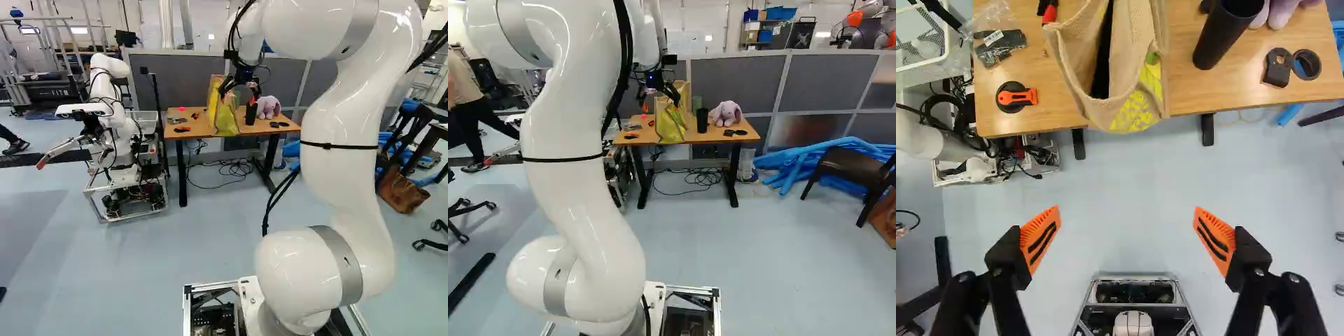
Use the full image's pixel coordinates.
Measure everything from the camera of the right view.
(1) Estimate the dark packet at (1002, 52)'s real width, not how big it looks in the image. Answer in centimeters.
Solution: 8.3cm
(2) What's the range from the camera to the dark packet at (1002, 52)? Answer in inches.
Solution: 17.7in
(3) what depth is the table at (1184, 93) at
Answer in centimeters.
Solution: 44.5cm
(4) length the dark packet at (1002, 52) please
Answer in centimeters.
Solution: 14.5cm
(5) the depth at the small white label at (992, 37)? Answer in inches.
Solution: 17.6in
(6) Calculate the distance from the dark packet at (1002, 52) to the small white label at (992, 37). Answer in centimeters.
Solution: 5.1cm
